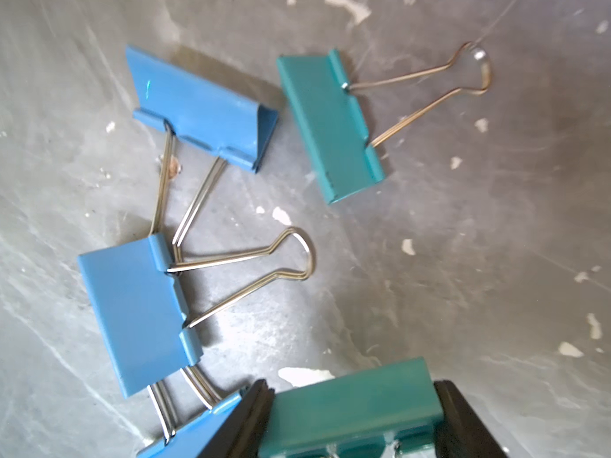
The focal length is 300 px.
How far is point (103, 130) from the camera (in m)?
0.125
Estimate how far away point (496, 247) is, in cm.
12.6
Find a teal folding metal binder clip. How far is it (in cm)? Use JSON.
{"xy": [314, 79], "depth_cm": 11.1}
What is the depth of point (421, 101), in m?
0.123
